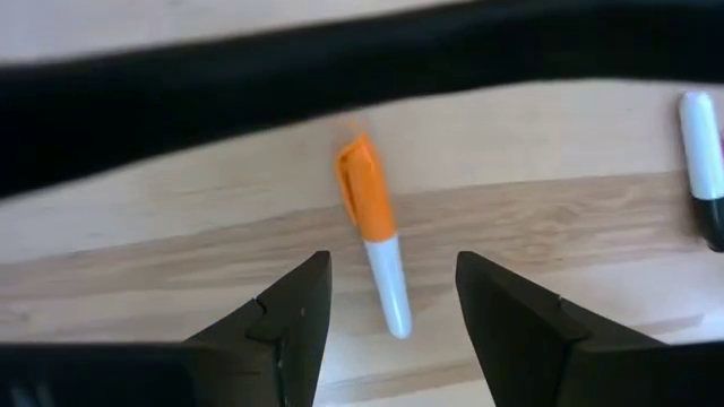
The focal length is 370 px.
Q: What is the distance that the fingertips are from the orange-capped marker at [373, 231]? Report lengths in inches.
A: 0.9 in
